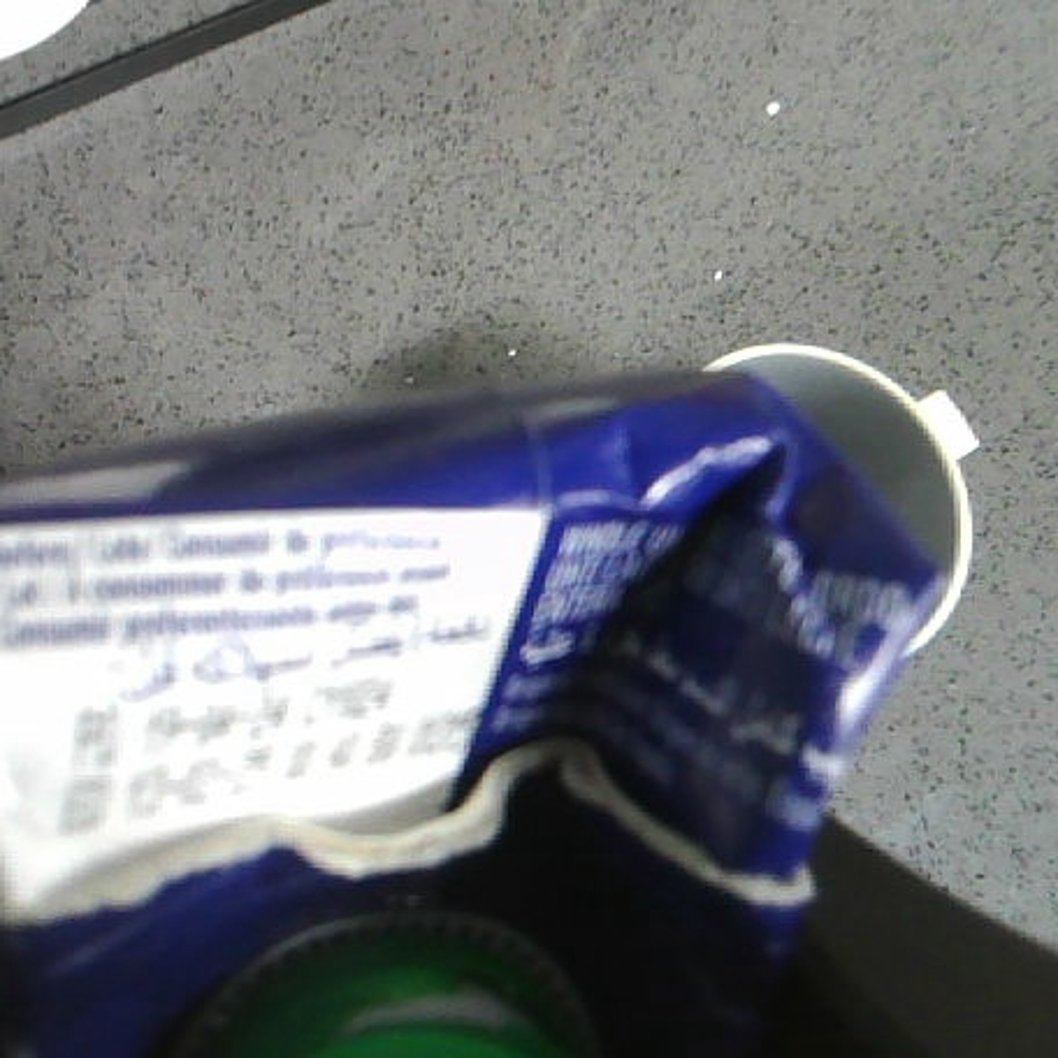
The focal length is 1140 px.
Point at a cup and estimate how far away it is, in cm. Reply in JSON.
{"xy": [908, 444], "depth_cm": 29.5}
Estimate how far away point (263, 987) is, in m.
0.074
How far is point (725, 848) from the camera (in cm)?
7.1
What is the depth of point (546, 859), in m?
0.083
